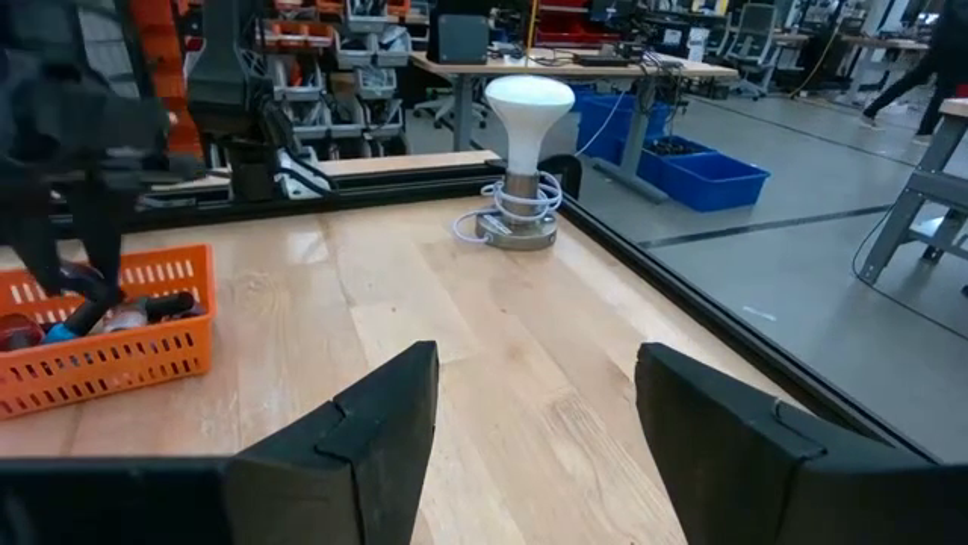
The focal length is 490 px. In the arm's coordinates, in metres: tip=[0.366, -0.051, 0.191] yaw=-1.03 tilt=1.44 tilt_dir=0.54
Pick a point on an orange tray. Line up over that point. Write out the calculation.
Orange tray: at (71, 371)
Spot straight below the gripper: below the picture
Error right in the picture: about -0.270 m
Error up in the picture: about 0.151 m
Picture right, in the arm's axes = (cos(yaw), sin(yaw)) = (cos(-1.03), sin(-1.03)) = (0.515, -0.857)
Picture up, in the arm's axes = (-sin(yaw), cos(yaw)) = (0.857, 0.515)
Move = error right * picture right + error up * picture up = -0.270 * (0.515, -0.857) + 0.151 * (0.857, 0.515) = (-0.010, 0.309) m
Goal = tip + move = (0.366, -0.051) + (-0.010, 0.309) = (0.356, 0.258) m
Distance to move = sqrt((-0.010)^2 + 0.309^2) = 0.309 m
Lined up before moving (within 0.02 m)? 0.309 >= 0.02, so no
